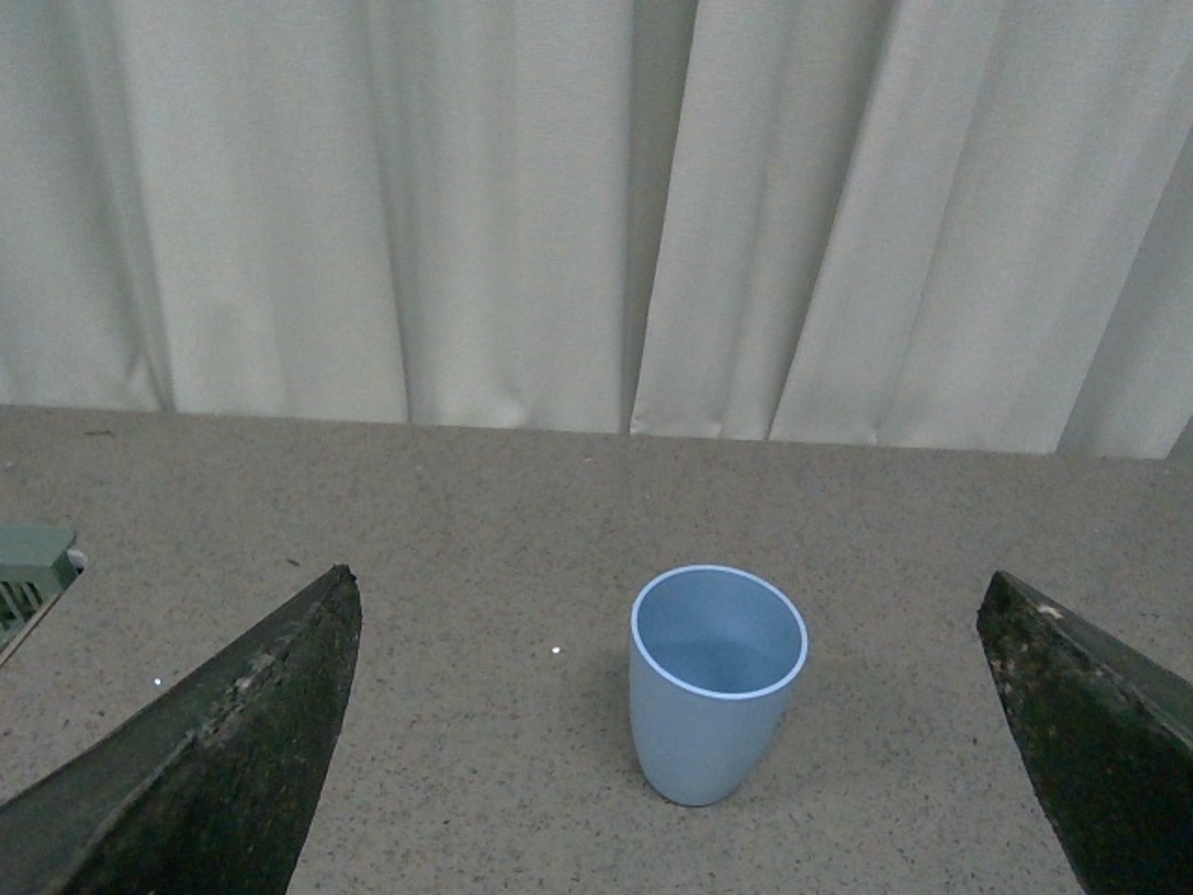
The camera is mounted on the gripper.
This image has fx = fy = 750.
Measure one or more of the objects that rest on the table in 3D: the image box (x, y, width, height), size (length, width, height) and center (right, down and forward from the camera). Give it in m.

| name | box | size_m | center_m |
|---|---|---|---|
| light blue cup | [630, 565, 177, 241] | [0.078, 0.077, 0.104] | [0.053, 0.124, 0.360] |

